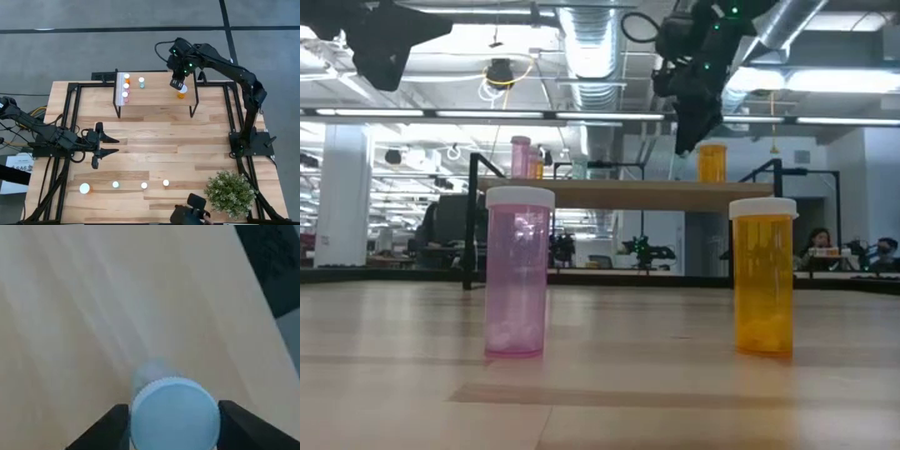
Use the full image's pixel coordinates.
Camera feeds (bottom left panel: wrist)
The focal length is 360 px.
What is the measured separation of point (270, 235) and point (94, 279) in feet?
1.77

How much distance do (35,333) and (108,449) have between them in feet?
0.36

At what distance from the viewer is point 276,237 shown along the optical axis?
2.102ft

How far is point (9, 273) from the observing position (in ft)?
0.56

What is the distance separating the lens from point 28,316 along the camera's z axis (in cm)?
17.0

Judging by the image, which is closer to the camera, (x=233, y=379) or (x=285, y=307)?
(x=233, y=379)

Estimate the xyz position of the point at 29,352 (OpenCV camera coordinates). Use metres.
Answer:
(-0.058, 0.007, 0.168)

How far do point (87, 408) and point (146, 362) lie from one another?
0.118ft

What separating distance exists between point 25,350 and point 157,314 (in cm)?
6.7

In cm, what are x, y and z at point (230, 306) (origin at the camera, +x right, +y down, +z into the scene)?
(4.1, -1.5, 18.4)

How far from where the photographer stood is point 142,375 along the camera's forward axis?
169 mm

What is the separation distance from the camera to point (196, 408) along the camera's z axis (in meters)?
0.10

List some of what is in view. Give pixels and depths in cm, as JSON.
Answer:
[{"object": "white cap", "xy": [176, 422], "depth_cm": 9.9}]

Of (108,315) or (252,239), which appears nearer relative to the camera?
(108,315)

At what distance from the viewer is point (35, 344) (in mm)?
169

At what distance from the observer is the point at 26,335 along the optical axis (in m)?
0.17

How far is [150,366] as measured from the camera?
0.17 meters

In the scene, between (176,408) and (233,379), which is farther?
(233,379)
